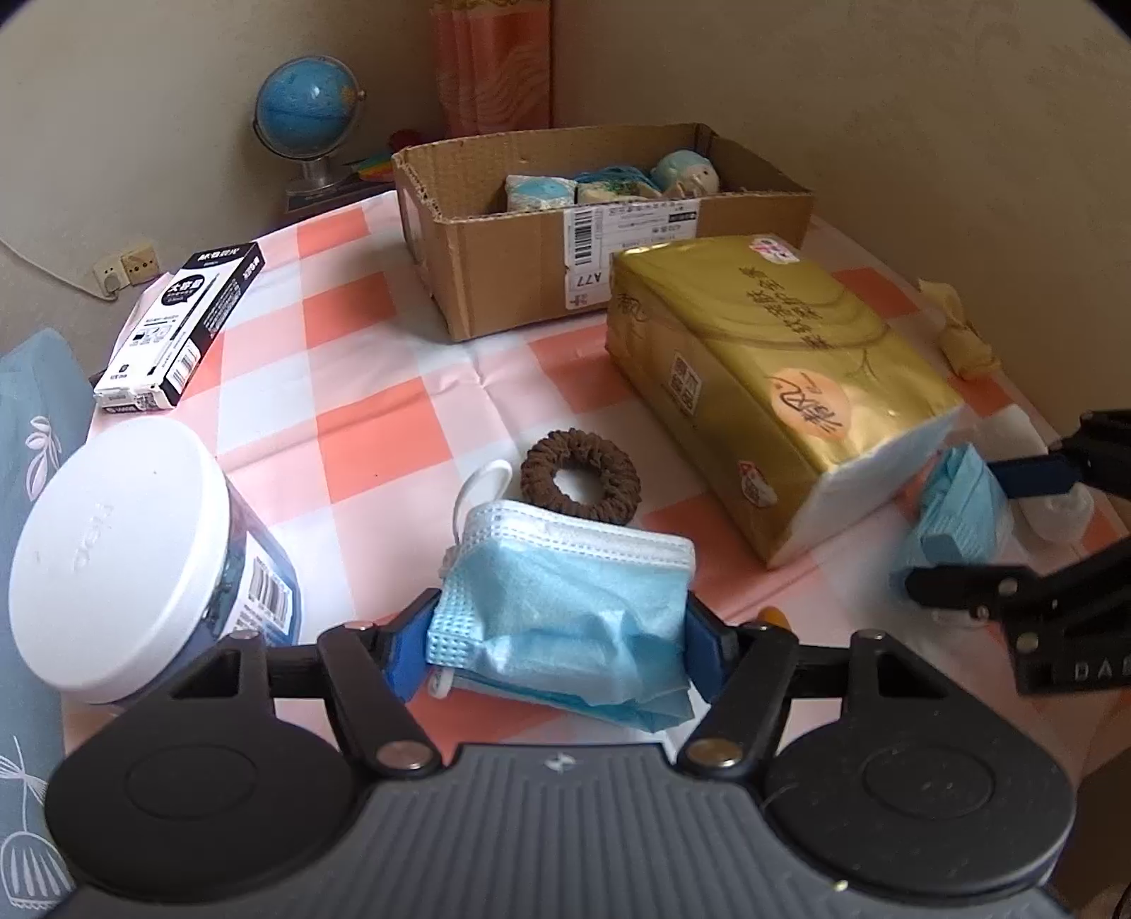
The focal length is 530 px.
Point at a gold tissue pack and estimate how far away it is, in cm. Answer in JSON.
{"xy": [803, 410], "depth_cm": 15.3}
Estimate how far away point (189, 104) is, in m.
0.67
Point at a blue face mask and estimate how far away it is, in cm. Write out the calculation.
Pixel: (559, 611)
Endpoints: (442, 587), (683, 637)
Apparent size = √((683 - 442)² + (637 - 587)²) = 246 px
Real size ≈ 6.1 cm
Depth = focal length × real size / apparent size = 530 × 6.1 / 246 = 13.1 cm
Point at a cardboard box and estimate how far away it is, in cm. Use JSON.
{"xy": [147, 375], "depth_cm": 23.0}
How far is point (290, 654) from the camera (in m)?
0.09
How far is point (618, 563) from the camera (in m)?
0.13
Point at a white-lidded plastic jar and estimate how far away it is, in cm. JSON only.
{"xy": [143, 556], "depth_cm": 11.2}
